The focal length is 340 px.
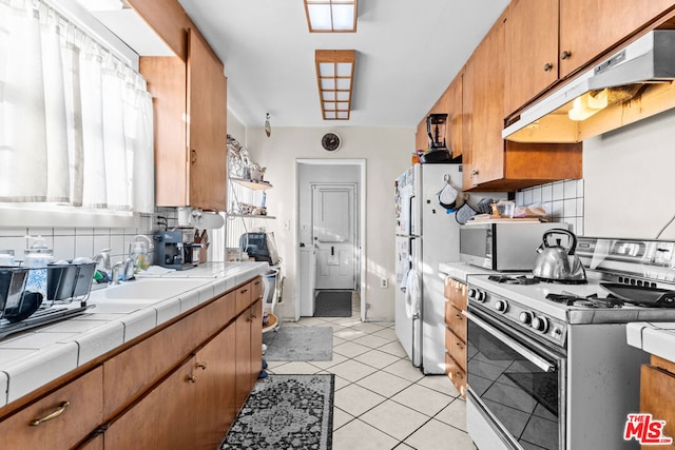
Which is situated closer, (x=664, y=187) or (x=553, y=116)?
(x=664, y=187)

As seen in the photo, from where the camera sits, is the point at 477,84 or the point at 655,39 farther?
the point at 477,84

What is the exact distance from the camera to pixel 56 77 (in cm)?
125

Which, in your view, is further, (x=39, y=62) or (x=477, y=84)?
(x=477, y=84)

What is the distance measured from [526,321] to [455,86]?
2.15 meters

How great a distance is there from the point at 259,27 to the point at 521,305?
2.06 metres

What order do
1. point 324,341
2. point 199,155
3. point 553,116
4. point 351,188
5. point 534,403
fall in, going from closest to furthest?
point 534,403, point 553,116, point 199,155, point 324,341, point 351,188

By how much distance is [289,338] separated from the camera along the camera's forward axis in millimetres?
3471

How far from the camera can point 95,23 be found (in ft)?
5.45

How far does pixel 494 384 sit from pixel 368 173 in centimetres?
295

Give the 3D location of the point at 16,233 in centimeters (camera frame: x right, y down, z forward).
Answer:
(-119, 3, 127)

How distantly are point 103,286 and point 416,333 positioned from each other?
7.04 ft

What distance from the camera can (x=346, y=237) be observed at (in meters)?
6.11

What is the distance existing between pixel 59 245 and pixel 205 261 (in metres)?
1.21

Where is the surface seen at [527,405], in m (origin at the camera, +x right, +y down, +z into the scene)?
(0.69, 0.65, 1.24)

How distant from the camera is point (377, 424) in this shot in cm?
199

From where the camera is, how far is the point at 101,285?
150 centimetres

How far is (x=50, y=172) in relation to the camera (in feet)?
4.01

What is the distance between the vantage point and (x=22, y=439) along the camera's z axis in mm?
640

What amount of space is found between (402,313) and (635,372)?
221 centimetres

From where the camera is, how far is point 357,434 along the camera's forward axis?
188cm

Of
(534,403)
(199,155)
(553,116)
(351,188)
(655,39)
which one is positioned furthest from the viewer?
(351,188)

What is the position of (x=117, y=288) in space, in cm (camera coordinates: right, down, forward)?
(-97, 28, 152)
